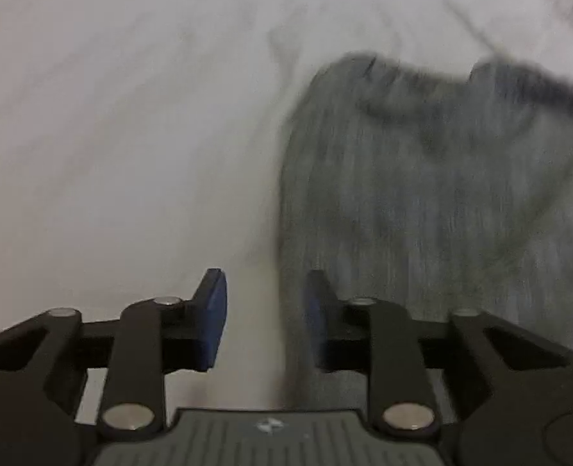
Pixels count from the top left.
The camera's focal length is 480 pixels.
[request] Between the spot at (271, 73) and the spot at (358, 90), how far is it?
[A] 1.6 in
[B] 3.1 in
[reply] B
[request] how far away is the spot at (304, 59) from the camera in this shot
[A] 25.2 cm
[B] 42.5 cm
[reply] B
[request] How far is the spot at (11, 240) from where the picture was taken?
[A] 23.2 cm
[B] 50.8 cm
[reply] A
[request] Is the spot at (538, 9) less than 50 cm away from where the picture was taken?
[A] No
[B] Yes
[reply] A
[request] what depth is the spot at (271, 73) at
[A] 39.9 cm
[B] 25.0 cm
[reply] A
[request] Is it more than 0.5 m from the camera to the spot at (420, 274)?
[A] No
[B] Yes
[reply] A
